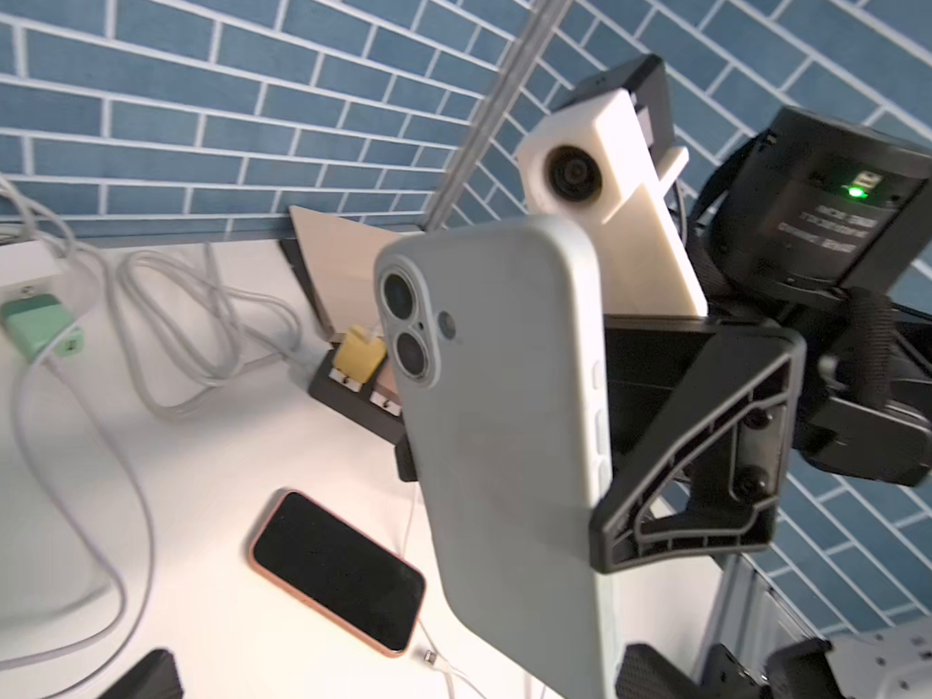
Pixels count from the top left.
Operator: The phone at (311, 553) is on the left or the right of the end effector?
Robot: Left
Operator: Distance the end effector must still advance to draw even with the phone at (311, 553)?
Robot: About 8.7 in
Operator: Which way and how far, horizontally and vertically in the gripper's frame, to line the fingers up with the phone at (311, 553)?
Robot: Left: 2.9 in; down: 7.7 in
